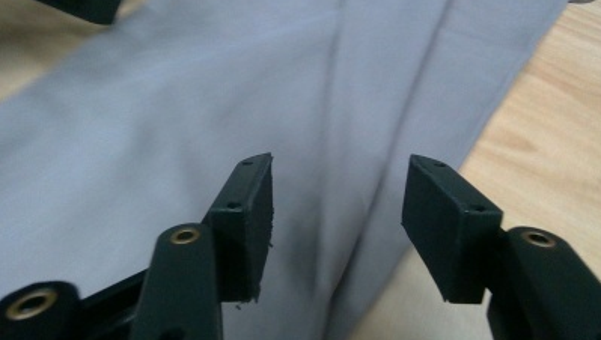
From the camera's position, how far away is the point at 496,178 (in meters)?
0.144

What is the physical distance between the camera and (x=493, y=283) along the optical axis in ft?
0.218

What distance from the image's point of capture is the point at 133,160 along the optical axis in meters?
0.140

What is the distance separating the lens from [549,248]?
61mm

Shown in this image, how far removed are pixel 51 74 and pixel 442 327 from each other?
20.6 cm

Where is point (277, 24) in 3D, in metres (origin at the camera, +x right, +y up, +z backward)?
(-0.013, 0.082, -0.185)

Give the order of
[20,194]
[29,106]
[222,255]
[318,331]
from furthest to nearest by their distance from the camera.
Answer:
[29,106] → [20,194] → [318,331] → [222,255]

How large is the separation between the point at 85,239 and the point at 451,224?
0.410ft

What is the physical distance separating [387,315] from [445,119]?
98 mm

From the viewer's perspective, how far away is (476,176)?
14.4 cm

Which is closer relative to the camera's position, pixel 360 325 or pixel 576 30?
pixel 360 325

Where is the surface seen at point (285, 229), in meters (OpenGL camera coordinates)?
(-0.006, -0.023, -0.128)

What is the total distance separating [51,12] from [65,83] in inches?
2.33

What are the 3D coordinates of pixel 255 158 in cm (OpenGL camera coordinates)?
(-1.3, 0.3, -9.8)

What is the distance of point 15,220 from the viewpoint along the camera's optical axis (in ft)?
0.410

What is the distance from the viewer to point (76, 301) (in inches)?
2.21

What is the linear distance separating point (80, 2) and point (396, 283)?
0.588ft

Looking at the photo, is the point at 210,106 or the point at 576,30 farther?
the point at 576,30

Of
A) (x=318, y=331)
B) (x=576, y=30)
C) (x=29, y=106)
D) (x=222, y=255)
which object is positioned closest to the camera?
(x=222, y=255)

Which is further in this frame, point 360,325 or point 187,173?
point 187,173

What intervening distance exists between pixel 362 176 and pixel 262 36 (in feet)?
0.334

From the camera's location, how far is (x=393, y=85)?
168mm

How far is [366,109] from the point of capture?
0.148 metres
